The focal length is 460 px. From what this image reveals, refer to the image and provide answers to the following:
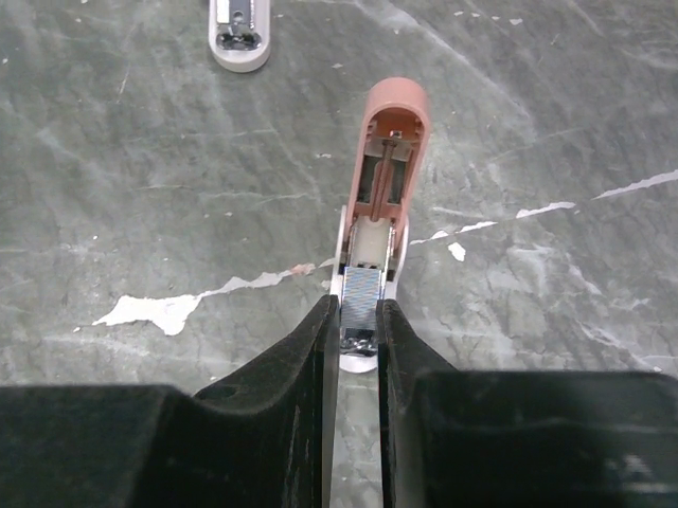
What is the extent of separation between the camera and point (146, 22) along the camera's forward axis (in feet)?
0.727

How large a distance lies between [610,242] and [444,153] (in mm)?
90

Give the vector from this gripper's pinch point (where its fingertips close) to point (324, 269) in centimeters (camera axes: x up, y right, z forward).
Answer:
(1.1, -1.3, 5.0)

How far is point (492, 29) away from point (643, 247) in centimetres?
13.2

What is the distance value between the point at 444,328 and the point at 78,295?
0.151m

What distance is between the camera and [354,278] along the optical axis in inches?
6.13

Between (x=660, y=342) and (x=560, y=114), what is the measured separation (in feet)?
0.388

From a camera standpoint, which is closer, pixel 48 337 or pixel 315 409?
pixel 315 409

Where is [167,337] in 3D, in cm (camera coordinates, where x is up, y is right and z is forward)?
(-3.4, -6.9, 19.2)

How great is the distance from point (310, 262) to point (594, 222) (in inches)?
5.32

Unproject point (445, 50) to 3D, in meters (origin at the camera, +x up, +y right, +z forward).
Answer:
(0.102, 0.053, 0.225)

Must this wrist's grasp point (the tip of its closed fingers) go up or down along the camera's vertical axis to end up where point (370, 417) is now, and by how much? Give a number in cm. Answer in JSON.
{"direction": "down", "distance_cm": 4.9}

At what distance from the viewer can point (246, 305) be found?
195 millimetres

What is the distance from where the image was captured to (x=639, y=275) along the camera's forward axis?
20.4cm

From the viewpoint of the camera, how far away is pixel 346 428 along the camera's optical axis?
7.34 inches

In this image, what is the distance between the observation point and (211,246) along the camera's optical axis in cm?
20.0

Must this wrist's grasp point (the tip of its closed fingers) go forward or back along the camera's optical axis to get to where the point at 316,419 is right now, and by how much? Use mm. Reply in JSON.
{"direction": "back", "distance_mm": 61}

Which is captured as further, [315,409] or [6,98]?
[6,98]

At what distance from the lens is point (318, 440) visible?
90 millimetres

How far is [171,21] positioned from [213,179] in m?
0.082

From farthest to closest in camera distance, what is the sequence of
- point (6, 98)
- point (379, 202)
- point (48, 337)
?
point (6, 98) → point (48, 337) → point (379, 202)

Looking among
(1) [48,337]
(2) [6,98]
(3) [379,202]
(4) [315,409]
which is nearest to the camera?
(4) [315,409]

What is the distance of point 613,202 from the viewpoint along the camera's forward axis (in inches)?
8.31

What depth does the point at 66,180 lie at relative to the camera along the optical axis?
20.4 cm

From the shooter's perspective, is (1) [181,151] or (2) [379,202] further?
(1) [181,151]

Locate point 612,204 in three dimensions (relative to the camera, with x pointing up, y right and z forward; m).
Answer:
(0.024, 0.132, 0.211)

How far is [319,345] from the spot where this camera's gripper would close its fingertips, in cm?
4.9
